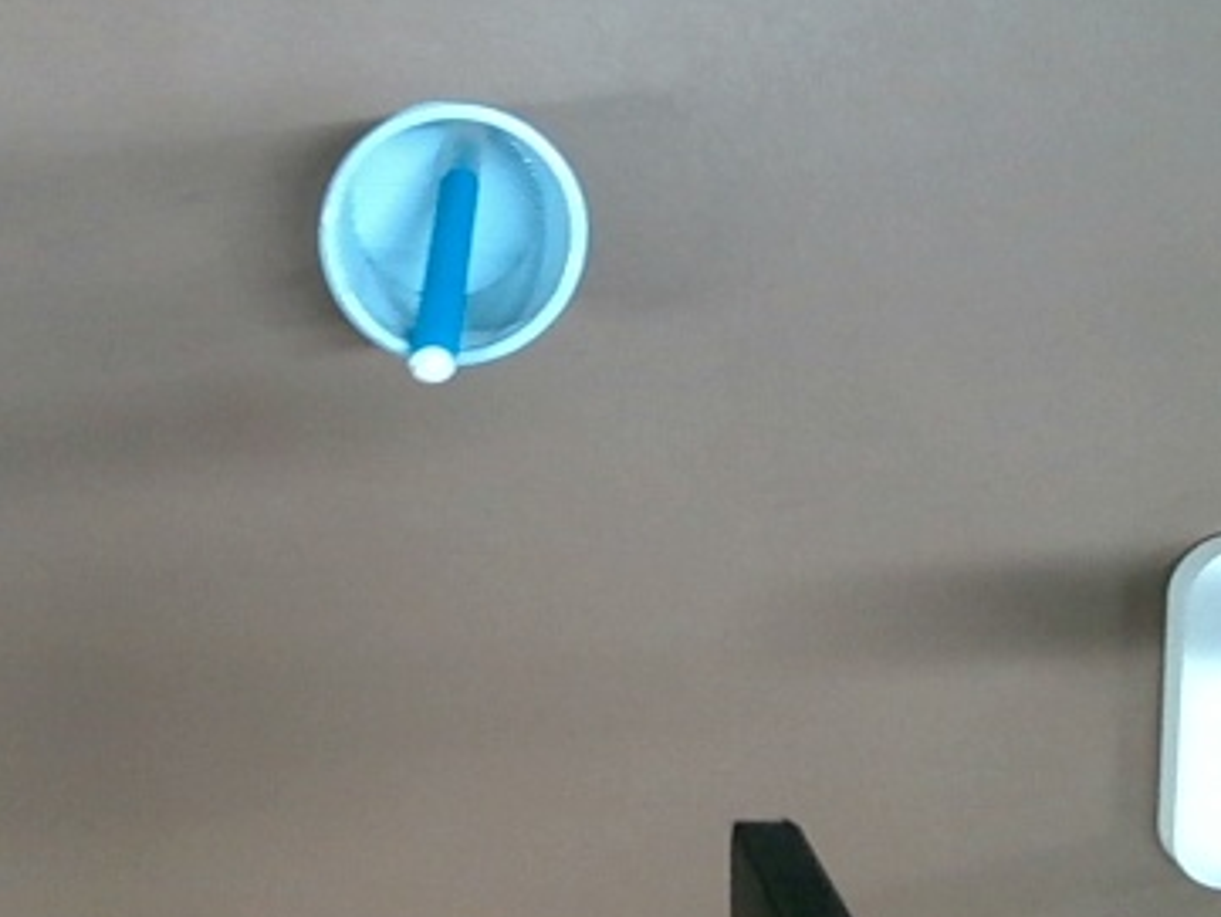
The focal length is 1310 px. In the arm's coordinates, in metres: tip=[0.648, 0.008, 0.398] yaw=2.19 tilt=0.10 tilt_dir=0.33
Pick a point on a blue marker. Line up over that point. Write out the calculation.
Blue marker: at (441, 272)
Going straight down, the gripper lands at: (417, 368)
Error right in the image ≈ 0.008 m
Error up in the image ≈ 0.030 m
Image right, in the arm's axes = (cos(yaw), sin(yaw)) = (cos(2.19), sin(2.19)) = (-0.580, 0.814)
Image up, in the arm's axes = (-sin(yaw), cos(yaw)) = (-0.814, -0.580)
Move = error right × image right + error up × image up = 0.008 × (-0.580, 0.814) + 0.030 × (-0.814, -0.580) = (-0.029, -0.011) m
Goal = tip + move = (0.648, 0.008) + (-0.029, -0.011) = (0.619, -0.003) m
Length of the move = √((-0.029)² + (-0.011)²) = 0.031 m
Lined up before moving (within 0.02 m)? 0.031 ≥ 0.02, so no
